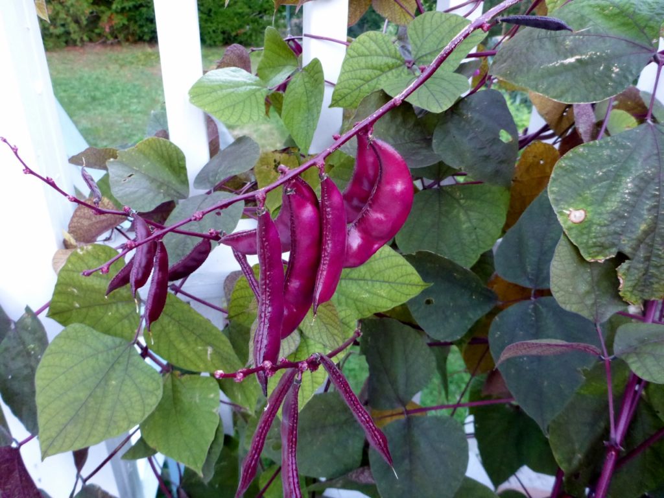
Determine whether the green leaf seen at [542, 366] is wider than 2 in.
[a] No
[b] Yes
[b] Yes
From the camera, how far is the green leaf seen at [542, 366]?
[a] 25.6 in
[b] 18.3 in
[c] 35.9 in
[b] 18.3 in
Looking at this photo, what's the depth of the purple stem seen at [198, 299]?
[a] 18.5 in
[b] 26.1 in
[a] 18.5 in
